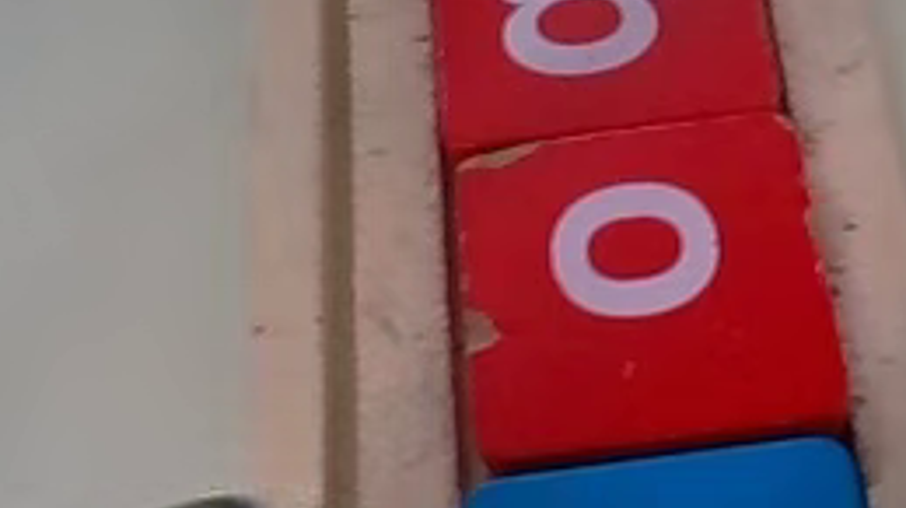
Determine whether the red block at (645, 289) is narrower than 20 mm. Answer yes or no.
No
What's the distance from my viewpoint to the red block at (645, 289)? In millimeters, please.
It's about 117 mm away.
